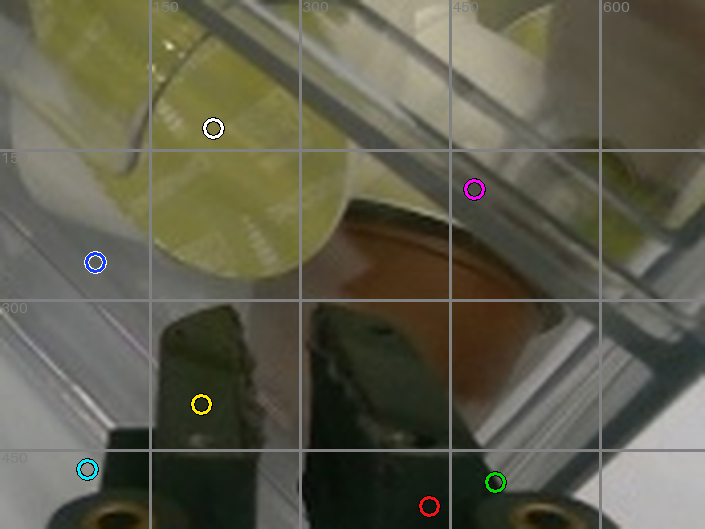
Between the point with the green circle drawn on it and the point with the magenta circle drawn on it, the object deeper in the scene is the point with the green circle drawn on it.
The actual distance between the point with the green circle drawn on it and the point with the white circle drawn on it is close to 4.7 cm.
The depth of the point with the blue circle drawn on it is 18.1 cm.
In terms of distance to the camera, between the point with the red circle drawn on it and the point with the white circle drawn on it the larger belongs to the point with the white circle drawn on it.
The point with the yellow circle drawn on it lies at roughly 7.9 cm from the camera.
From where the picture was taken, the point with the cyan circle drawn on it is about 15.6 cm away.
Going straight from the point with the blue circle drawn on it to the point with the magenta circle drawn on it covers 14.3 cm.
